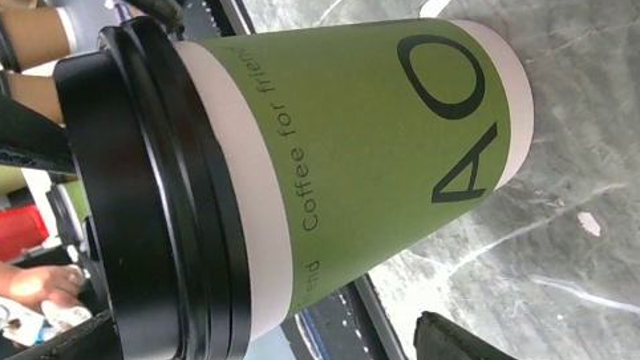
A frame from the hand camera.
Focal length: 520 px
What forward distance along the tool axis separates the fingertips from the cup at pixel x=385, y=128? (in inches)
Answer:
0.9 in
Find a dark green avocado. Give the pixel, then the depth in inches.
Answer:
not found
